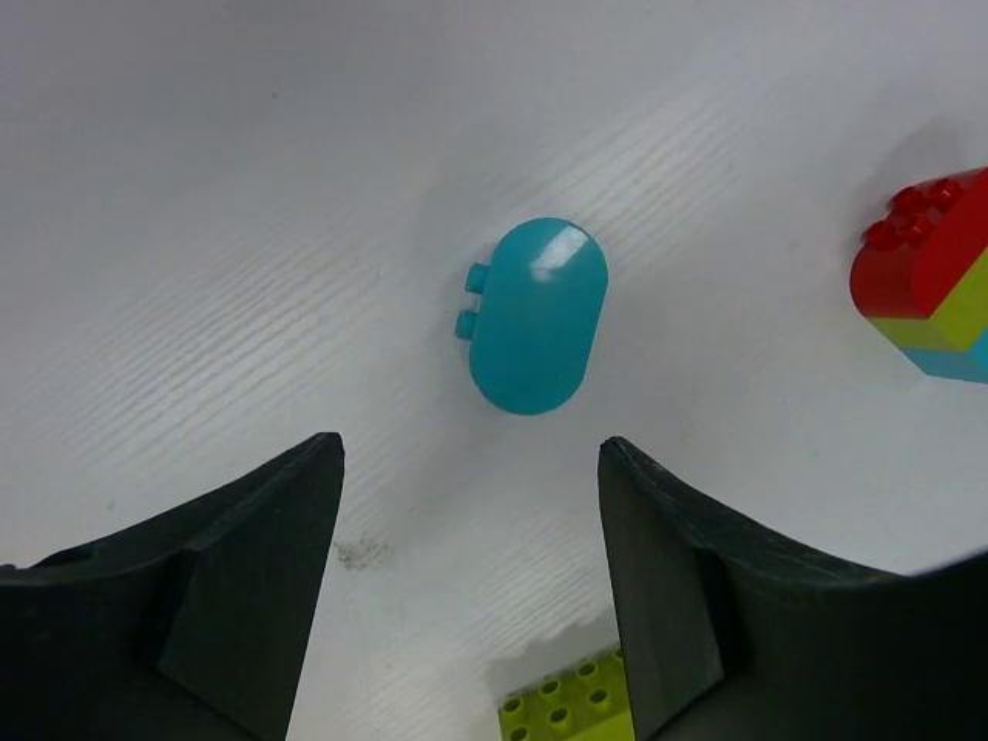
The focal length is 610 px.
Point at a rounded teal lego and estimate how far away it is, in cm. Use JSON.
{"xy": [530, 332], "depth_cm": 19.1}
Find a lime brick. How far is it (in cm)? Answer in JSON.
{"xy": [581, 703], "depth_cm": 22.0}
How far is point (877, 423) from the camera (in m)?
0.240
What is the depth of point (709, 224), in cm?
22.3
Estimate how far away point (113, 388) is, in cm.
20.9
